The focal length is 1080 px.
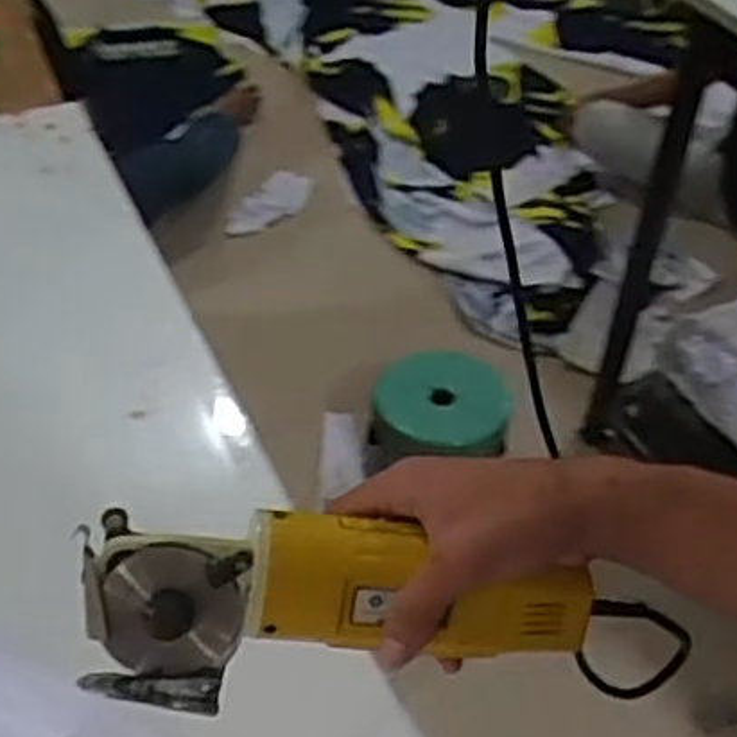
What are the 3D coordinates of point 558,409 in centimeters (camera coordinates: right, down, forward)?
(35.0, 7.6, 198.8)

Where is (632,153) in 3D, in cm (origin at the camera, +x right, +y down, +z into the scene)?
(60.5, -49.4, 247.3)

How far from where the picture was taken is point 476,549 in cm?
50.0

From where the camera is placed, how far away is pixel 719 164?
2184 mm

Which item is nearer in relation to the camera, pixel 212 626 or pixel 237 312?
pixel 212 626

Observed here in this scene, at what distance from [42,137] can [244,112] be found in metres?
1.57

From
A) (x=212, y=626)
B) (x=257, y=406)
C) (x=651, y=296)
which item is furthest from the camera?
(x=651, y=296)

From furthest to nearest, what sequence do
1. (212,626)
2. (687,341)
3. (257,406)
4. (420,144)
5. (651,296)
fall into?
(420,144) > (651,296) > (257,406) > (687,341) > (212,626)

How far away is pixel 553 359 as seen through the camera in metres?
2.01

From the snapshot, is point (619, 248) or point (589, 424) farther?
point (619, 248)

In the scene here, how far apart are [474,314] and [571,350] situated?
196 mm

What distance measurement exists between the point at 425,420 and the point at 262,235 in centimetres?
75.8

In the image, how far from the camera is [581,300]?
6.732 ft

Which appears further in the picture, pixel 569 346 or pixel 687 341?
pixel 569 346

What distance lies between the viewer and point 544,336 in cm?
204.0

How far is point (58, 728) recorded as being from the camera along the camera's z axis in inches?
25.09

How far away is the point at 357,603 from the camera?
1.656ft

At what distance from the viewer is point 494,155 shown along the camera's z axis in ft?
7.99

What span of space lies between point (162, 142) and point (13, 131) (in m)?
1.17

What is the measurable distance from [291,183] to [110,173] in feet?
4.41

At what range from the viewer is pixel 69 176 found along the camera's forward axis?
43.49 inches

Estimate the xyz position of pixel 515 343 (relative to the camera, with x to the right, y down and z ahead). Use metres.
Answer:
(0.277, -0.047, 2.033)

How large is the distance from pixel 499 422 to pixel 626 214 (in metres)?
0.62
